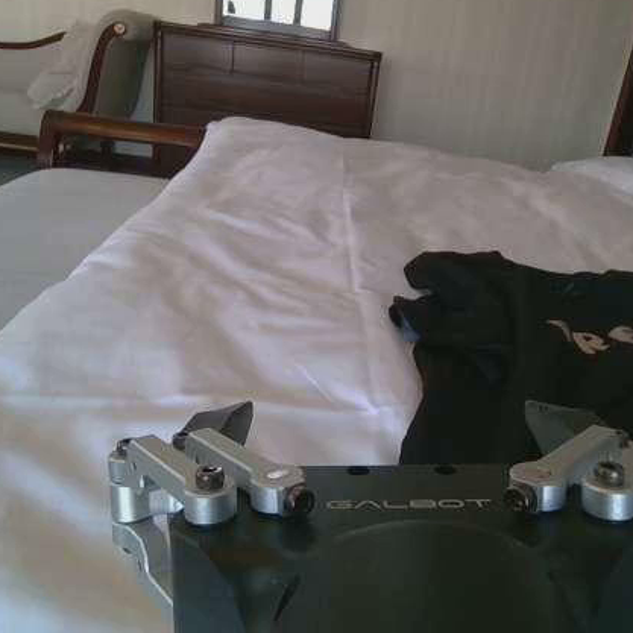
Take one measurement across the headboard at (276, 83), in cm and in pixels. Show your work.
Real span ≈ 113.9 cm
Endpoints: (154, 70), (375, 94)
Apparent span = √((375 − 154)² + (94 − 70)²) = 222 px
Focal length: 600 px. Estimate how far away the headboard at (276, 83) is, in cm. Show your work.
Distance from the camera = focal length × real span / apparent span = 600 × 113.9 / 222 = 307.8 cm
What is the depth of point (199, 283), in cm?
58.7
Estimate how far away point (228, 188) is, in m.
0.978
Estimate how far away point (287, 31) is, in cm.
344.8
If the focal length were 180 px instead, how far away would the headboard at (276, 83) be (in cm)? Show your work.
Distance from the camera = focal length × real span / apparent span = 180 × 113.9 / 222 = 92.4 cm
